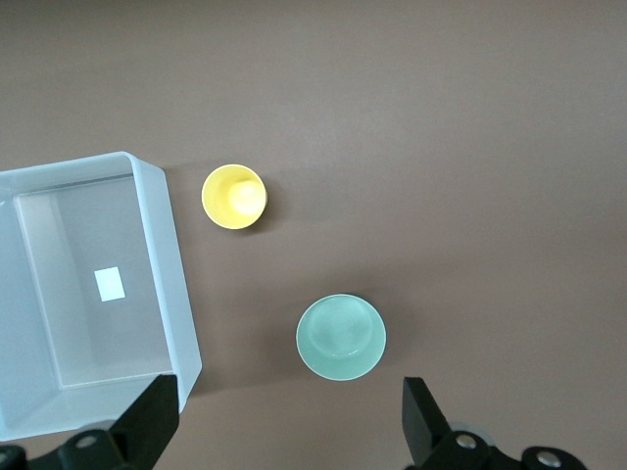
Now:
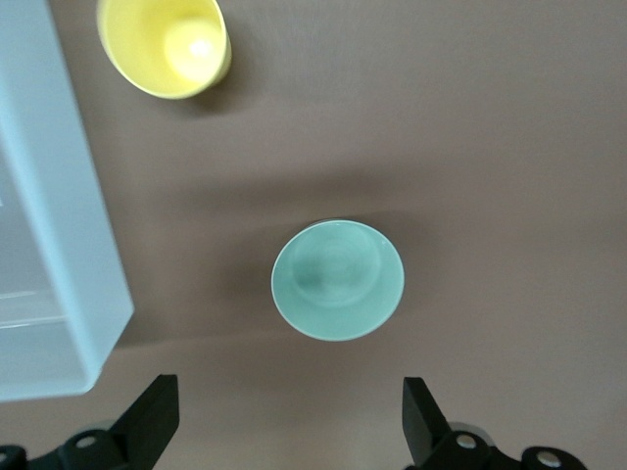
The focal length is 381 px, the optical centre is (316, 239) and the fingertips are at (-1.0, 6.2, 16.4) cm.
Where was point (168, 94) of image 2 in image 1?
[232, 226]
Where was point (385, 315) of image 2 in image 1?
[376, 359]
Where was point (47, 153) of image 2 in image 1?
[164, 260]
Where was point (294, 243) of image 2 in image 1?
[310, 312]
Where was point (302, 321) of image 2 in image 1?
[319, 368]
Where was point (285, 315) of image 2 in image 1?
[307, 364]
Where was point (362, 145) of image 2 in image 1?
[352, 245]
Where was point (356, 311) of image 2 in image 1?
[357, 360]
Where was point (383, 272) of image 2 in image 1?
[374, 330]
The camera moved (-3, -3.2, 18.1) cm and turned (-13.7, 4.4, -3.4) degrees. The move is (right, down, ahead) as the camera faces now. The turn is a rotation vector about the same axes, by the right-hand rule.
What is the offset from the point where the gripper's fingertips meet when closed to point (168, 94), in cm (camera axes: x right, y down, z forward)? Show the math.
Same point in image 1: (232, 226)
Lens distortion: small, but there's too little parallax to triangulate reliably
Estimated depth ≈ 26.4 cm
Right of the camera ≈ -10.4 cm
Down from the camera ≈ -10.1 cm
Offset = (right, down, depth) - fingertips = (-10.4, -10.1, 26.4) - (-1.0, 6.2, 16.4) = (-9.4, -16.3, 10.0) cm
Between the fingers? no
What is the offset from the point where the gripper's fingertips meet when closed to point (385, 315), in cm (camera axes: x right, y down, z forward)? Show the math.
Same point in image 1: (376, 359)
Lens distortion: small
Without the rotation = (376, 359) rotated by (13.7, -4.4, 3.4) degrees = (340, 266)
Shift in y = 266 - 315 = -49 px
Pixels from centre = 266 - 239 = 27 px
Depth = (focal length × move down - pixels from centre × move ahead) / shift = (381 × (-3.2) - 27 × 18.1) / (-49) = (-1219.2 - 488.7) / (-49) = -1707.9 / (-49) = 34.9 cm
Right of the camera = (x - centre x) × depth / focal length = (385 - 316) × 34.9 / 381 = 6.3 cm
Down from the camera = (y - centre y) × depth / focal length = (315 - 239) × 34.9 / 381 = 7.0 cm
Offset = (right, down, depth) - fingertips = (6.3, 7.0, 34.9) - (-1.0, 6.2, 16.4) = (7.3, 0.8, 18.5) cm
Between the fingers? no
